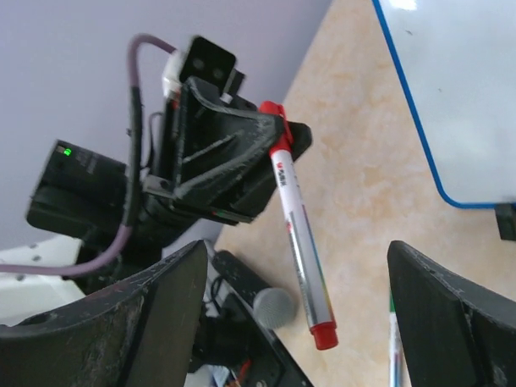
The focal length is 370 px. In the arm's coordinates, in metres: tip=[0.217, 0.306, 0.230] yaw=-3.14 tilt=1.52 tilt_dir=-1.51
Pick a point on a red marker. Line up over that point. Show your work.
Red marker: pixel (300, 238)
Where the gripper would land: (310, 253)
Error right in the image ≈ -0.006 m
Error up in the image ≈ 0.009 m
Image right, in the arm's axes = (cos(yaw), sin(yaw)) = (cos(-3.14), sin(-3.14)) = (-1.000, -0.002)
Image up, in the arm's axes = (-sin(yaw), cos(yaw)) = (0.002, -1.000)
Move = error right × image right + error up × image up = -0.006 × (-1.000, -0.002) + 0.009 × (0.002, -1.000) = (0.006, -0.009) m
Goal = tip + move = (0.217, 0.306) + (0.006, -0.009) = (0.223, 0.297) m
Distance to move = √(0.006² + (-0.009)²) = 0.011 m
Lined up before the move (within 0.02 m)? 0.011 < 0.02, so yes
